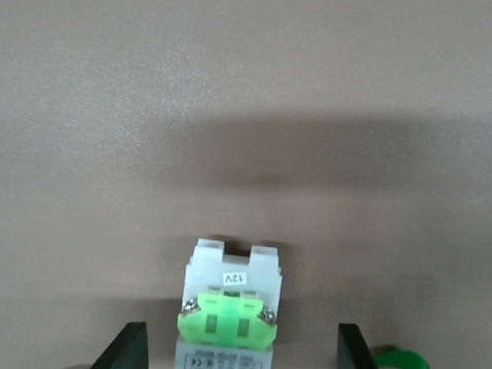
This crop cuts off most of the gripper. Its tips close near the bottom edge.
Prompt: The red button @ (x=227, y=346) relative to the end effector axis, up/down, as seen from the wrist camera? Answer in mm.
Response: Up by 10 millimeters.

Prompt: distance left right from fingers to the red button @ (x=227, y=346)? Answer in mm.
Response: Left by 4 millimeters.

